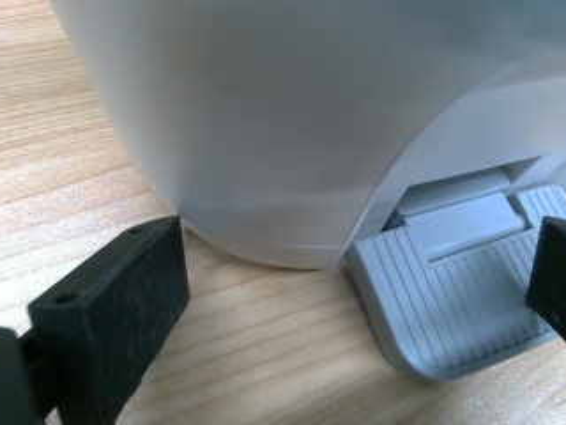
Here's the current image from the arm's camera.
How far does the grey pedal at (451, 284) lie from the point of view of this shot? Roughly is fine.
9 centimeters
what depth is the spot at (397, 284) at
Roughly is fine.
9 centimeters
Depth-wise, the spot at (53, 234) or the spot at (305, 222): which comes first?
The spot at (305, 222)
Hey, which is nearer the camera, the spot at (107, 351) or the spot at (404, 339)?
The spot at (107, 351)
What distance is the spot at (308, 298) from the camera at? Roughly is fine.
11 centimeters
